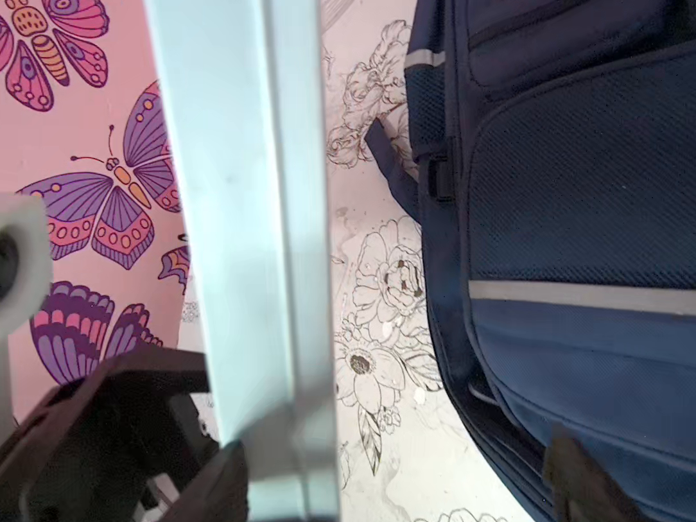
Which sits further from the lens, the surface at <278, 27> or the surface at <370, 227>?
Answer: the surface at <370, 227>
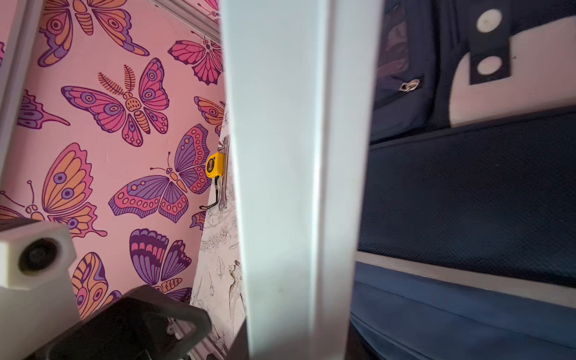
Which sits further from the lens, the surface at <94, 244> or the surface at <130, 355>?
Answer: the surface at <94, 244>
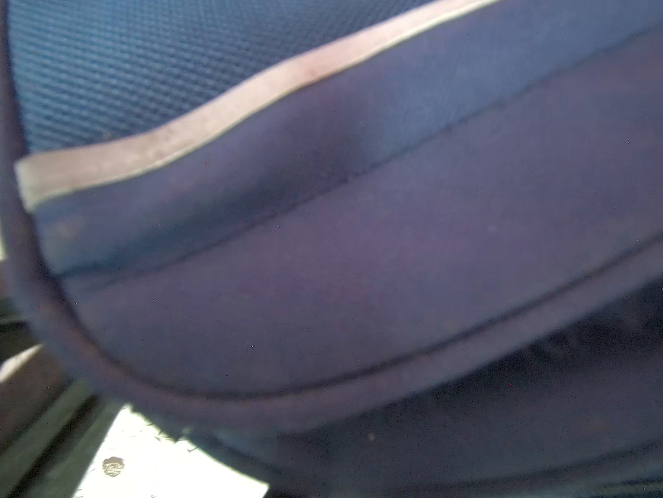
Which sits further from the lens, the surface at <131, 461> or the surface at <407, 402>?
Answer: the surface at <131, 461>
